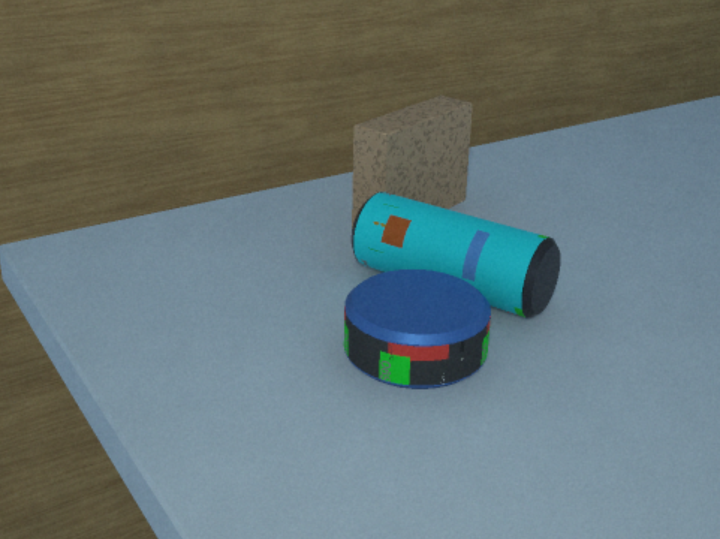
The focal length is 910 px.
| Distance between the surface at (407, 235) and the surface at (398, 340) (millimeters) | 115 mm |
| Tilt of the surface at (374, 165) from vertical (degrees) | 0° |
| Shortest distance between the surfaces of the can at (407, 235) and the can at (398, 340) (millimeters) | 14 mm |
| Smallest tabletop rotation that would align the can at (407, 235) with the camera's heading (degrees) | 57° |
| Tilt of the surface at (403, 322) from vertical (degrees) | 90° |
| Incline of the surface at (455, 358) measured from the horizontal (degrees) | 90° |
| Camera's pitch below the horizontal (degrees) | 27° |
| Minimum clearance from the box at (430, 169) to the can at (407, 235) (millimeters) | 12 mm |
